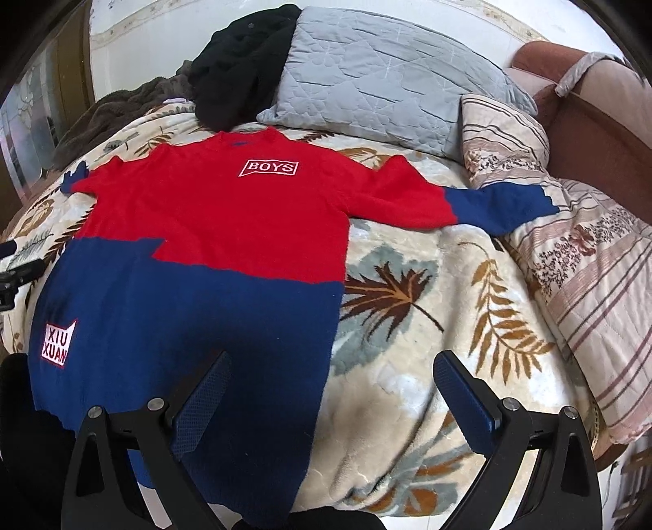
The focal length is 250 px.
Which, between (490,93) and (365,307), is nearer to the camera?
(365,307)

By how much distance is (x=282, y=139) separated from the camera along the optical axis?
1.284ft

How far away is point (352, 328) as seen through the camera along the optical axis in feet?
0.683

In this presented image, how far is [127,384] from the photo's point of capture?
132 millimetres

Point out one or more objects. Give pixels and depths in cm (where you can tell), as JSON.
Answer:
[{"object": "leaf-print blanket", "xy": [428, 326], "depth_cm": 21.3}, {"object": "striped quilt", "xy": [590, 265]}, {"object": "grey pillow", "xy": [378, 77], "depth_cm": 40.1}]

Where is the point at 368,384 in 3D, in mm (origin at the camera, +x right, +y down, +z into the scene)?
(29, 80, 179)

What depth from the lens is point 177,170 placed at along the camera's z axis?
1.086 ft

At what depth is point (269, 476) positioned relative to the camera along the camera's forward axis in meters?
0.126

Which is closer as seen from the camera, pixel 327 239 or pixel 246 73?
pixel 327 239

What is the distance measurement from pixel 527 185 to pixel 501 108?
0.234 meters

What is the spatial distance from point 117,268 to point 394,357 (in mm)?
296

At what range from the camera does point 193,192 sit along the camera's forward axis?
0.299 metres

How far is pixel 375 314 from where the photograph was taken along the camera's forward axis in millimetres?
218

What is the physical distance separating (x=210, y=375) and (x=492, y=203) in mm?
415

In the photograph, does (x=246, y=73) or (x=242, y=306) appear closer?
(x=242, y=306)

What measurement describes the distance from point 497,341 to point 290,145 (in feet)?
1.379

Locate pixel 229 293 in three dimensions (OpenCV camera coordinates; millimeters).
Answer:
(-87, 12, 205)

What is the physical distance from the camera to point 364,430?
0.521 feet
